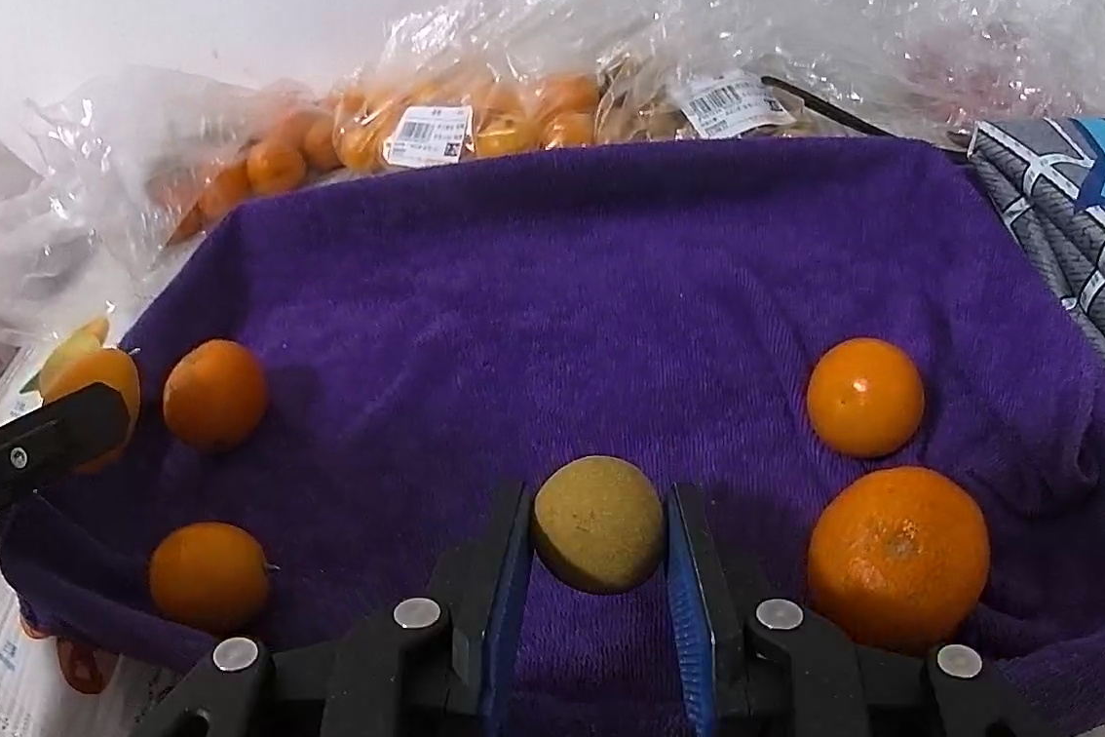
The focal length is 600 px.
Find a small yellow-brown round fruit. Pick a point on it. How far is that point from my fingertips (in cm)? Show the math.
Where the fingertips would meet: pixel (603, 514), depth ≈ 12.9 cm
Small yellow-brown round fruit: pixel (597, 537), depth ≈ 10.3 cm
Ahead = object depth - fingertip depth = 10.3 - 12.9 = -2.6 cm
Right of the fingertips ≈ -0.1 cm
Down from the fingertips ≈ -0.3 cm
Straight-line distance = √(ahead² + right² + down²) = √((-2.6)² + (-0.1)² + (-0.3)²) = 2.6 cm
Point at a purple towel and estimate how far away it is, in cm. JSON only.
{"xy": [635, 289], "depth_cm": 21.6}
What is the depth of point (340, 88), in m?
0.358
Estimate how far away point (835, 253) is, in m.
0.211
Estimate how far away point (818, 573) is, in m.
0.114
